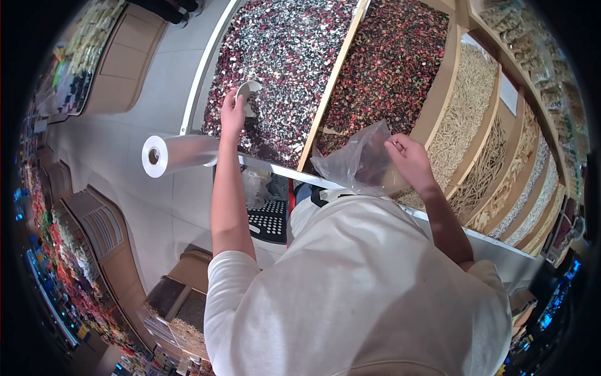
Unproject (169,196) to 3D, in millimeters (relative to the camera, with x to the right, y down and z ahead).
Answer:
(-1284, -3, 1453)

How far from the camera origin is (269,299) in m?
0.216

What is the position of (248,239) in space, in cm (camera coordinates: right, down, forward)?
(-12.5, 9.1, 38.4)

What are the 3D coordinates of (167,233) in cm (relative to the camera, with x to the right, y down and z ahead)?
(-148.0, 39.2, 159.7)

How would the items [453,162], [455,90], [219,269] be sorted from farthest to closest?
1. [453,162]
2. [455,90]
3. [219,269]

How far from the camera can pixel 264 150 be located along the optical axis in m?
0.596

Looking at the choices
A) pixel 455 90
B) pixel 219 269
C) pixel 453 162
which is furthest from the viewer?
pixel 453 162

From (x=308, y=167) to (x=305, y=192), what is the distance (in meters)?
0.091

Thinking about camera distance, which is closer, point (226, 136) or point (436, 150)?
point (226, 136)

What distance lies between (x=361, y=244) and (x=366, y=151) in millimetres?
394

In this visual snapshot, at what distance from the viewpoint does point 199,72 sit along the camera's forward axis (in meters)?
0.458

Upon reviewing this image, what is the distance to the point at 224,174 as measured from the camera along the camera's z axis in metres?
0.408

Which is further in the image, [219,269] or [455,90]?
[455,90]

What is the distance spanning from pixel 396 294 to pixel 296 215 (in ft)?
1.320

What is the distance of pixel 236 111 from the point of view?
43.0 cm

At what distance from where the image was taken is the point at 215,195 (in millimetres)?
392

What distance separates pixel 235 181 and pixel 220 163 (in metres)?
0.059

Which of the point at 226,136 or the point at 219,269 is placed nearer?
the point at 219,269

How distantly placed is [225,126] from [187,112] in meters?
0.231

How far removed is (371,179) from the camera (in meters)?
0.516

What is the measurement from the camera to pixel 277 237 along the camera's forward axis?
3.105 ft

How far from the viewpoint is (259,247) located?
1600mm

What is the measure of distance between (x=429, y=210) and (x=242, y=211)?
16.26 inches
